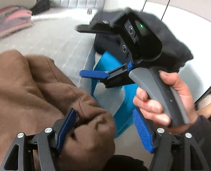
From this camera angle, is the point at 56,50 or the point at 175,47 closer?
the point at 175,47

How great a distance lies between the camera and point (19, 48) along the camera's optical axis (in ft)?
1.276

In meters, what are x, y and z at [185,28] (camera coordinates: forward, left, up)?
(0.596, -0.695, 0.490)

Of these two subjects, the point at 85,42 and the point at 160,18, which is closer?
the point at 85,42

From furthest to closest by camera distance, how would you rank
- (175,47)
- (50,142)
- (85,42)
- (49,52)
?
(85,42) > (49,52) > (175,47) > (50,142)

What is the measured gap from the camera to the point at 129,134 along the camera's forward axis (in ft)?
3.144

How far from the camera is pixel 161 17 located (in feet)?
3.023

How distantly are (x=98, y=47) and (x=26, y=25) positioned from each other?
0.622 meters

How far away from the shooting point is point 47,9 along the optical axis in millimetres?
1030

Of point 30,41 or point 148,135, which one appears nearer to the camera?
point 148,135

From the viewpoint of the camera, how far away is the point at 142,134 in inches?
3.24

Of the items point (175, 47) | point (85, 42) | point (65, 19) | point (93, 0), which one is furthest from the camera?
point (93, 0)

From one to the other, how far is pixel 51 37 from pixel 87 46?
24.9 centimetres

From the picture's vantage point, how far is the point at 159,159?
43mm

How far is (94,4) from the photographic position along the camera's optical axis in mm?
1247

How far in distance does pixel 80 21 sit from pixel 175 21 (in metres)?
0.959

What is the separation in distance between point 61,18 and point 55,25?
26.1 cm

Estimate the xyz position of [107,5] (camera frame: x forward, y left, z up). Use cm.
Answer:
(137.6, -3.4, 135.1)

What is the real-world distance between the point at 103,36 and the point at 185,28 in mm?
776

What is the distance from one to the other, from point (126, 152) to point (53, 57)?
970 millimetres

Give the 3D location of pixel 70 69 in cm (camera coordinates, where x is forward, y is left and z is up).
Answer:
(37.3, 13.4, 6.0)

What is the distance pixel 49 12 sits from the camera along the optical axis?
3.287 feet

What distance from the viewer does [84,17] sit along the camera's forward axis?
101.8 centimetres
